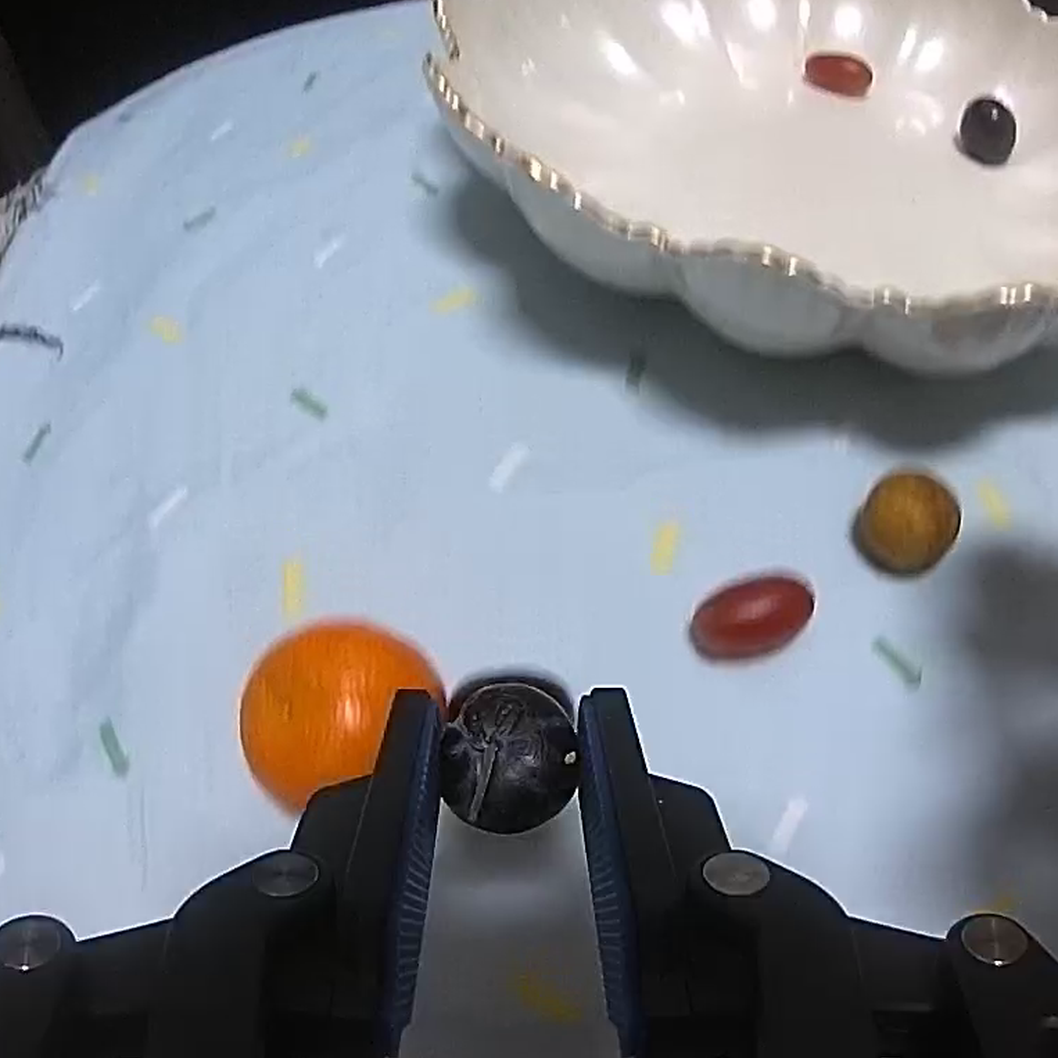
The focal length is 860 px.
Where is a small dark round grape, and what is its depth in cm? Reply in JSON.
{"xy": [512, 755], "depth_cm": 11.1}
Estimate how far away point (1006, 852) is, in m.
0.158
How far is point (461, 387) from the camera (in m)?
0.249
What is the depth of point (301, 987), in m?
0.063
